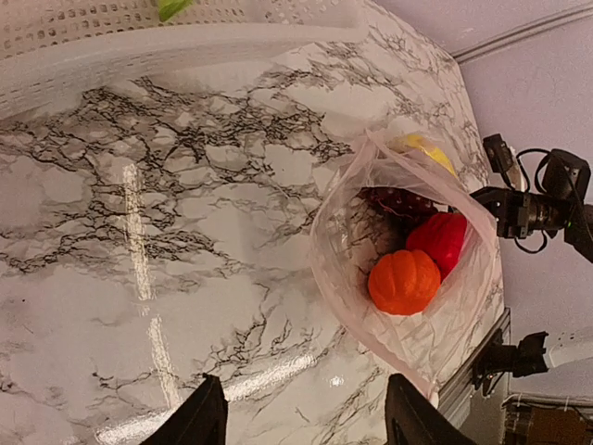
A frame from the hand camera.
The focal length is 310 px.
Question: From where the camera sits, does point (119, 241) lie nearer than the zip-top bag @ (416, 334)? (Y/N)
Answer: Y

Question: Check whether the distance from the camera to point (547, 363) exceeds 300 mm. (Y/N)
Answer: Y

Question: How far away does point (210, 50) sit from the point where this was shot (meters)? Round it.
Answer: ~0.21 m

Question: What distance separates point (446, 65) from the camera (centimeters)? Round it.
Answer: ~65 cm

